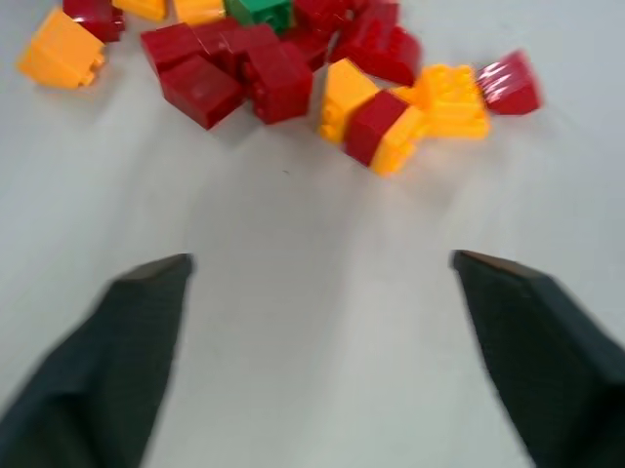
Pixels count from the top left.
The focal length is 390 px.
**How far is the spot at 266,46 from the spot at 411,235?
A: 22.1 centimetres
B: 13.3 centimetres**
B

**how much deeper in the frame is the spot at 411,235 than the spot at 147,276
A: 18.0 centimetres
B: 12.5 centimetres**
B

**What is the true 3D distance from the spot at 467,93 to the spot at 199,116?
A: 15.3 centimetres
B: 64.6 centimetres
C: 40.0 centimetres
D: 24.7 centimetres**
A

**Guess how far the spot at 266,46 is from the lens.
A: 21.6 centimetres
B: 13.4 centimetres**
A

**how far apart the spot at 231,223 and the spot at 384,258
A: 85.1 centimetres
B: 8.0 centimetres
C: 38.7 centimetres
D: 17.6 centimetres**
B

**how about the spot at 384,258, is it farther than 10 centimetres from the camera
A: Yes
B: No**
A

